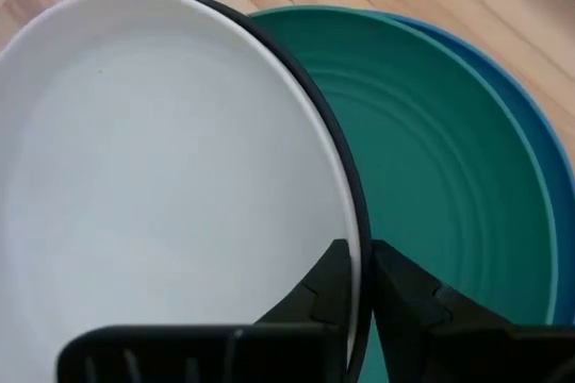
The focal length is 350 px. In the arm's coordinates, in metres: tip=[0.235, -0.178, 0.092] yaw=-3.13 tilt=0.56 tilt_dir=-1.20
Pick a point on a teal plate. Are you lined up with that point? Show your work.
Teal plate: at (453, 160)
Where the gripper would land: (386, 249)
Gap right in the image: about 0.039 m
Gap up in the image: about 0.049 m
Image right, in the arm's axes = (cos(yaw), sin(yaw)) = (cos(-3.13), sin(-3.13)) = (-1.000, -0.012)
Image up, in the arm's axes = (-sin(yaw), cos(yaw)) = (0.012, -1.000)
Move = gap right * image right + gap up * image up = 0.039 * (-1.000, -0.012) + 0.049 * (0.012, -1.000) = (-0.038, -0.049) m
Target = tip + move = (0.235, -0.178) + (-0.038, -0.049) = (0.197, -0.227) m
Distance to move = sqrt((-0.038)^2 + (-0.049)^2) = 0.062 m
Lined up (within 0.02 m)? 0.062 >= 0.02, so no
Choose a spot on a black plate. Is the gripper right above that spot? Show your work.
Black plate: at (361, 216)
Where the gripper would land: (386, 249)
Gap right in the image: about -0.001 m
Gap up in the image: about 0.011 m
Image right, in the arm's axes = (cos(yaw), sin(yaw)) = (cos(-3.13), sin(-3.13)) = (-1.000, -0.012)
Image up, in the arm's axes = (-sin(yaw), cos(yaw)) = (0.012, -1.000)
Move = gap right * image right + gap up * image up = -0.001 * (-1.000, -0.012) + 0.011 * (0.012, -1.000) = (0.001, -0.011) m
Target = tip + move = (0.235, -0.178) + (0.001, -0.011) = (0.236, -0.189) m
Distance to move = sqrt(0.001^2 + (-0.011)^2) = 0.011 m
Lined up (within 0.02 m)? 0.011 < 0.02, so yes
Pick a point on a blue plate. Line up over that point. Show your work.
Blue plate: at (549, 181)
Where the gripper would land: (386, 249)
Gap right in the image: about 0.084 m
Gap up in the image: about 0.034 m
Image right, in the arm's axes = (cos(yaw), sin(yaw)) = (cos(-3.13), sin(-3.13)) = (-1.000, -0.012)
Image up, in the arm's axes = (-sin(yaw), cos(yaw)) = (0.012, -1.000)
Move = gap right * image right + gap up * image up = 0.084 * (-1.000, -0.012) + 0.034 * (0.012, -1.000) = (-0.084, -0.035) m
Target = tip + move = (0.235, -0.178) + (-0.084, -0.035) = (0.151, -0.213) m
Distance to move = sqrt((-0.084)^2 + (-0.035)^2) = 0.091 m
Lined up to begin with (within 0.02 m)? 0.091 >= 0.02, so no
